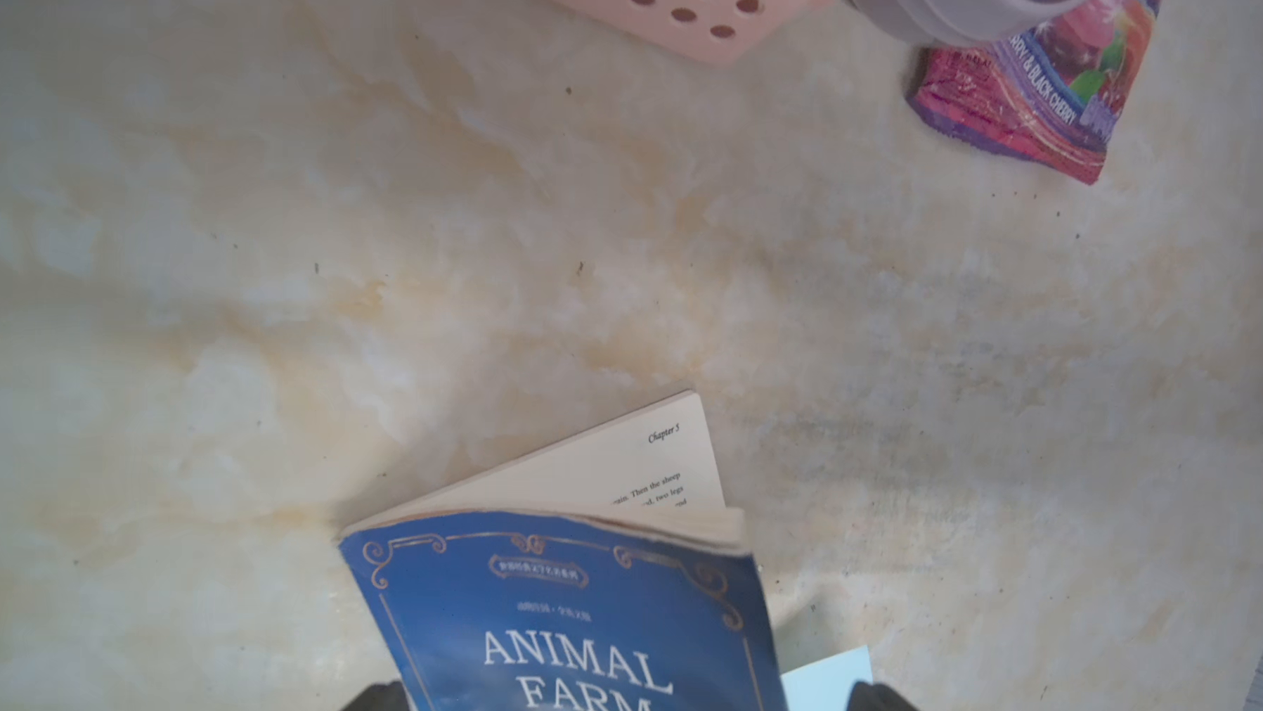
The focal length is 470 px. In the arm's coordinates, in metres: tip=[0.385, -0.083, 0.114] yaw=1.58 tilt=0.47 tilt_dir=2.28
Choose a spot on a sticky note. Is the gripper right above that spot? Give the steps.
Sticky note: at (826, 693)
Going straight down, the gripper lands at: (512, 505)
Error right in the picture ≈ 0.171 m
Error up in the picture ≈ -0.125 m
Picture right, in the arm's axes = (cos(yaw), sin(yaw)) = (cos(1.58), sin(1.58)) = (-0.009, 1.000)
Picture up, in the arm's axes = (-sin(yaw), cos(yaw)) = (-1.000, -0.009)
Move = error right × picture right + error up × picture up = 0.171 × (-0.009, 1.000) + (-0.125) × (-1.000, -0.009) = (0.123, 0.172) m
New position = tip + move = (0.385, -0.083) + (0.123, 0.172) = (0.508, 0.089) m
Distance to move = √(0.123² + 0.172²) = 0.211 m
Lined up (within 0.02 m)? 0.211 ≥ 0.02, so no
